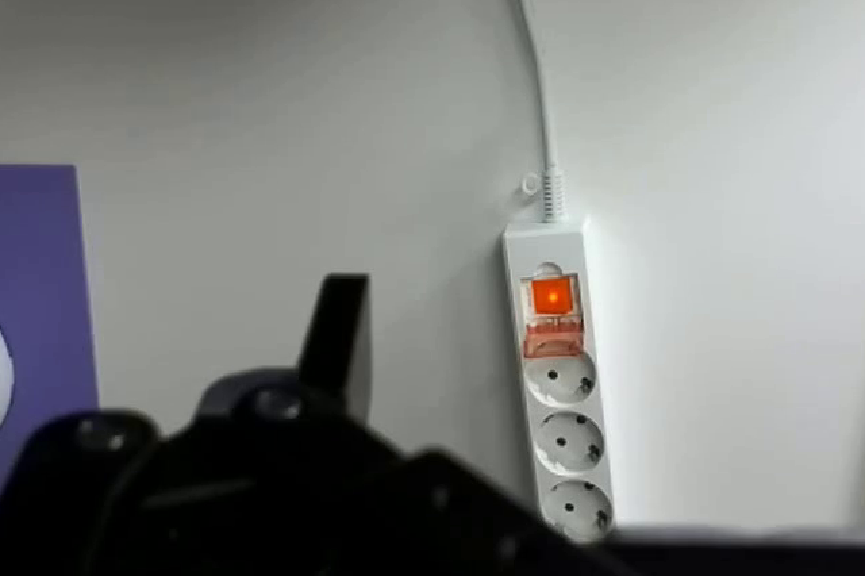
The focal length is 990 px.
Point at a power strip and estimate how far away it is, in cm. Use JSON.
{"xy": [542, 245], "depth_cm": 56.0}
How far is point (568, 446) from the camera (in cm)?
58.7
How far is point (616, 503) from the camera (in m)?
0.589
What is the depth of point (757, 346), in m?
0.581
